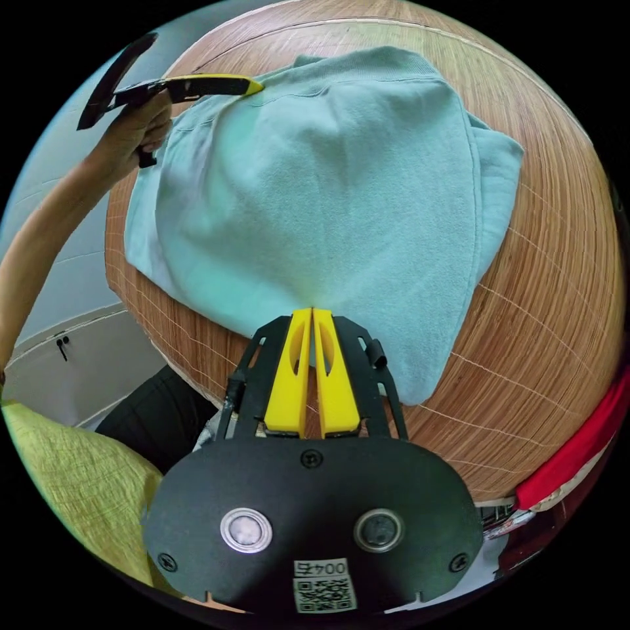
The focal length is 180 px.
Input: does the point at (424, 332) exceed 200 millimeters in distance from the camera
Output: no
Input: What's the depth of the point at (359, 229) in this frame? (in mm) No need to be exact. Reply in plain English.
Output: Along the camera's viewing axis, the point at (359, 229) is 131 millimeters out.
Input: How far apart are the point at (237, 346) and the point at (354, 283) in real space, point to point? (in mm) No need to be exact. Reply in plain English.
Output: Measured point to point, the point at (237, 346) and the point at (354, 283) are 180 millimeters apart.
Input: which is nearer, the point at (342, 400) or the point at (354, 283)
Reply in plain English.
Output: Looking at the point at (342, 400) and the point at (354, 283), what sits nearer the lens is the point at (342, 400).
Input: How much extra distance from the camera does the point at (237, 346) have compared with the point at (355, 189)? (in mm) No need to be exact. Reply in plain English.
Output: The point at (237, 346) sits deeper in the scene than the point at (355, 189), by 119 millimeters.
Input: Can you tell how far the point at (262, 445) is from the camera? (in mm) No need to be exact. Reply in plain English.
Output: The distance from the camera to the point at (262, 445) is 47 millimeters.
